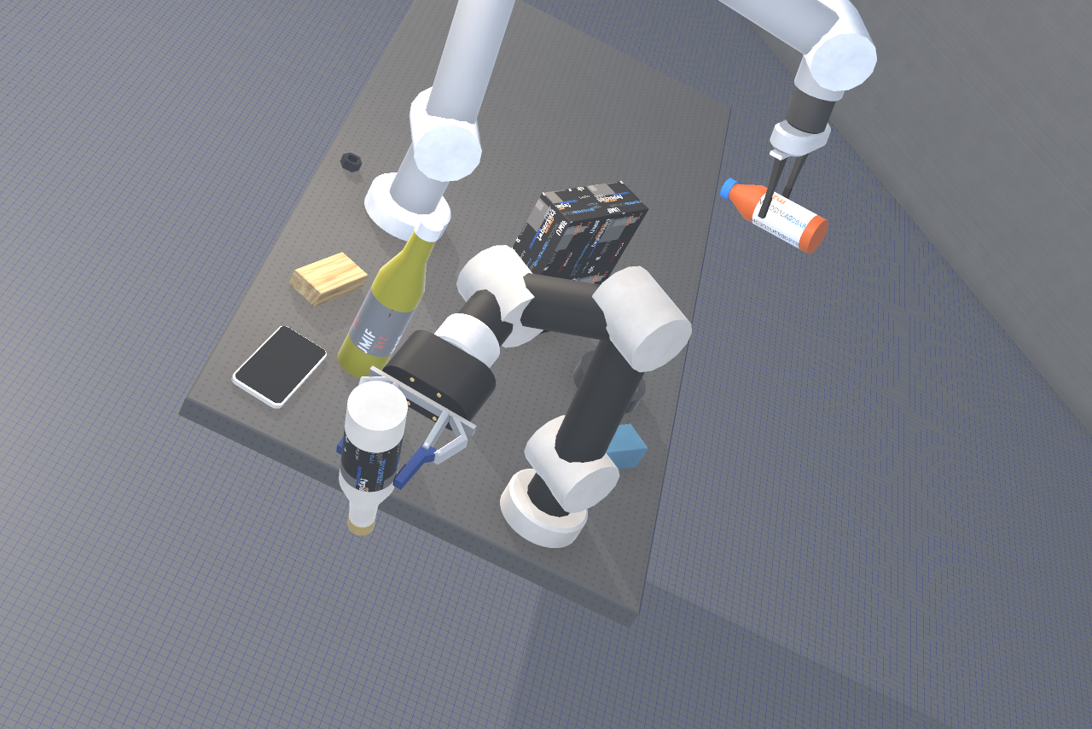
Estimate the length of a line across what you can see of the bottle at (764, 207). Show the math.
Real size: about 16.7 cm
Endpoints: (723, 185), (822, 239)
Size in pixels = sqrt((822 - 723)^2 + (239 - 185)^2) = 113 px
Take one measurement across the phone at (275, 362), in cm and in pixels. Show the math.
Real size: about 6.9 cm
Endpoints: (259, 348), (300, 385)
Size in pixels = sqrt((300 - 259)^2 + (385 - 348)^2) = 55 px
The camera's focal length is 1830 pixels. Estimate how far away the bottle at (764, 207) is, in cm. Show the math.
Depth = focal length * real size / size in pixels = 1830 * 16.7 / 113 = 270.5 cm
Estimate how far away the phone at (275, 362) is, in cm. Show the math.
Depth = focal length * real size / size in pixels = 1830 * 6.9 / 55 = 229.6 cm
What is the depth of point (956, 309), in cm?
478.6
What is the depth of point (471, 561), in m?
3.244
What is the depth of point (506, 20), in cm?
235.0
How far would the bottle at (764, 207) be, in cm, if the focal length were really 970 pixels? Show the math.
Depth = focal length * real size / size in pixels = 970 * 16.7 / 113 = 143.4 cm
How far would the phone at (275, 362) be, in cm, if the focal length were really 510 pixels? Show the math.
Depth = focal length * real size / size in pixels = 510 * 6.9 / 55 = 64.0 cm
